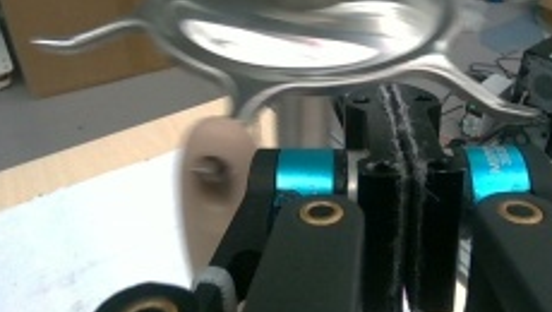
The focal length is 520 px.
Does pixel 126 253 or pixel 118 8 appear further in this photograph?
pixel 118 8

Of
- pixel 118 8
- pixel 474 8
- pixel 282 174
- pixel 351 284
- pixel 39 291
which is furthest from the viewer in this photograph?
pixel 474 8

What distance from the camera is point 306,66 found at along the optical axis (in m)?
0.115

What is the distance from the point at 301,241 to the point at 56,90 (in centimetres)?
209.5

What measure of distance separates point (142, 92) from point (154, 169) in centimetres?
136.9

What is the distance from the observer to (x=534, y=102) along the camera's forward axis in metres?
1.539

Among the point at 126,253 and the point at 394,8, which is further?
the point at 126,253

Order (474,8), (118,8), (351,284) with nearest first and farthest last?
1. (351,284)
2. (118,8)
3. (474,8)

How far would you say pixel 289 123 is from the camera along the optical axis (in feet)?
0.537

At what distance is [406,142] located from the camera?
9.3cm

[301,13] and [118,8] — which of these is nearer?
[301,13]

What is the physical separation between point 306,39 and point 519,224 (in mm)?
71

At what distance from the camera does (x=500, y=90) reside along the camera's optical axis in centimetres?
164.8

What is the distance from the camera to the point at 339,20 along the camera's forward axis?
12.6 centimetres

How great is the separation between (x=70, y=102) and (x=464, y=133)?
138.4 centimetres

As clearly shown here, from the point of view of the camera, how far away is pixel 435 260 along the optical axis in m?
0.087

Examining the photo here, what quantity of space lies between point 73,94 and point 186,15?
1.983 meters

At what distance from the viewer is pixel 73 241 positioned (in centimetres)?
59.7

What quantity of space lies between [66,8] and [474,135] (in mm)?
1453

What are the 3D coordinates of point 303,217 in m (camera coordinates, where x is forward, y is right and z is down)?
(0.071, 0.004, 0.008)

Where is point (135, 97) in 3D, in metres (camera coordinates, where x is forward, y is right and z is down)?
(1.956, -0.504, -0.218)

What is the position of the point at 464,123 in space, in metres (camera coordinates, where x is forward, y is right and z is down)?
(1.725, 0.646, -0.110)

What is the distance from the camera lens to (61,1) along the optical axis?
5.981 ft
